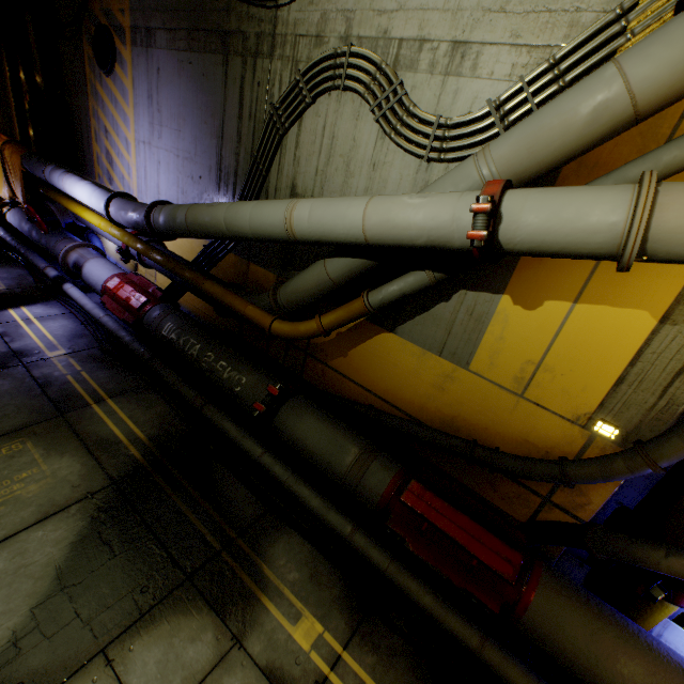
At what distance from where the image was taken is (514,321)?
3814mm

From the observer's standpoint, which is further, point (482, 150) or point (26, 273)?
point (26, 273)

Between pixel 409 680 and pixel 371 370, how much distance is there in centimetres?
333

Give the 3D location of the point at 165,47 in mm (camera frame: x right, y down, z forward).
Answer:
(-3115, -5186, 6023)

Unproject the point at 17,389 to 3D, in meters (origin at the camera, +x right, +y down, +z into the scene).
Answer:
(-4.65, 0.68, 4.91)

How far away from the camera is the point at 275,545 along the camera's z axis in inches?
150

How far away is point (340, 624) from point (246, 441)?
231 centimetres

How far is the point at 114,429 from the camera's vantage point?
469 centimetres

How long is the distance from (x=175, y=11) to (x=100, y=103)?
338cm

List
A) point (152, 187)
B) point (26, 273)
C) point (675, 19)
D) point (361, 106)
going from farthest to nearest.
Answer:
point (26, 273) → point (152, 187) → point (361, 106) → point (675, 19)

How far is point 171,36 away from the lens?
5863mm

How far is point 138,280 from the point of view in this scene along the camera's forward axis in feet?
23.0

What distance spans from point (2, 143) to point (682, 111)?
42.7 ft

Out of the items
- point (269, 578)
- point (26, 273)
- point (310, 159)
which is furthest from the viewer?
point (26, 273)

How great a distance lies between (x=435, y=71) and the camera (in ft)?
12.0

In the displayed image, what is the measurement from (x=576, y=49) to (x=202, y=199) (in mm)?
5840

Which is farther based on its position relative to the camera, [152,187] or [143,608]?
[152,187]

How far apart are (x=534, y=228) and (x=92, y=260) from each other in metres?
8.65

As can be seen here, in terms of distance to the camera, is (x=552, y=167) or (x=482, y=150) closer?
(x=552, y=167)

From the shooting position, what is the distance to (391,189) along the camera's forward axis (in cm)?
426

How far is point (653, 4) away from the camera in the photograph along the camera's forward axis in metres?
2.61

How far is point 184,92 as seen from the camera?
6.02m

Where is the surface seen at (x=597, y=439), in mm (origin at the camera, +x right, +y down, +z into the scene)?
(2715, 1037, 3627)
